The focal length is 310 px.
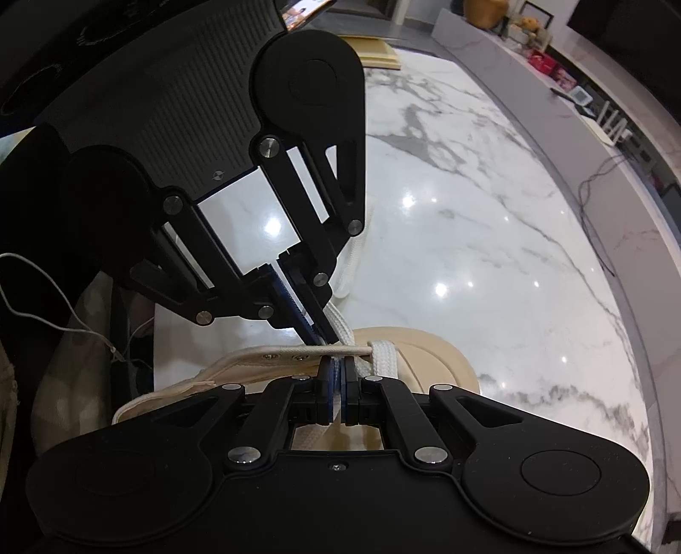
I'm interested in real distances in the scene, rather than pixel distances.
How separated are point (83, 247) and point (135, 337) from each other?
1.361ft

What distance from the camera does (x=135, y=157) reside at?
8.1 cm

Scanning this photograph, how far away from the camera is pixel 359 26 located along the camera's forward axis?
1.741 m

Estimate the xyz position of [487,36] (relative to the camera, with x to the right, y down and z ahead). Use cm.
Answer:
(95.3, -159.9, 139.3)

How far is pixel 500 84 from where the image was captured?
1.425m

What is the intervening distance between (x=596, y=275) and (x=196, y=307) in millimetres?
496

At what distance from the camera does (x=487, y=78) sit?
4.926 feet

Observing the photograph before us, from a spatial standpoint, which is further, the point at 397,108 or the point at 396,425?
the point at 397,108

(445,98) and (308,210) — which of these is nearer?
(308,210)

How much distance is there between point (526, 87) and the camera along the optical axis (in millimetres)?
1252

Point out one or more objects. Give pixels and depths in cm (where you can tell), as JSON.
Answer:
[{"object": "cable", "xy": [582, 203]}, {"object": "grey ledge", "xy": [566, 128], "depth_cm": 109.6}]

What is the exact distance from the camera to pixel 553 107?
1.129 m

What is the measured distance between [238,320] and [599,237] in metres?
1.514

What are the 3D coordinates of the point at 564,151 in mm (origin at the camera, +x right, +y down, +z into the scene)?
(1097, -656, 1151)

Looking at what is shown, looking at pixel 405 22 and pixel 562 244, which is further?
pixel 405 22

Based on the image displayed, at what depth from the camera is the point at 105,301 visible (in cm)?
43.7

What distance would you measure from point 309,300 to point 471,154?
1.301ft

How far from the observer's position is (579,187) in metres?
1.115
